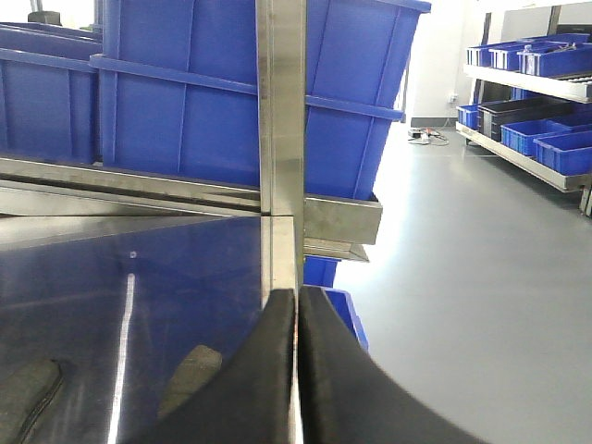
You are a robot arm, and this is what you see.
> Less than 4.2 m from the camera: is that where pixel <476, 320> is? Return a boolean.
True
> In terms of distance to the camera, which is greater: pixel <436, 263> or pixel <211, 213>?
Pixel <436, 263>.
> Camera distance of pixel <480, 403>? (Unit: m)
1.43 m.
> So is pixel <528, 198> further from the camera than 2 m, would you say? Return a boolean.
True
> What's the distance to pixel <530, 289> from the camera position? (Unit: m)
2.06 m.
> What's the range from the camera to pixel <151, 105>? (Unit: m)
0.70 m.
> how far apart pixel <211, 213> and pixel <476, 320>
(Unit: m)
1.49 m.
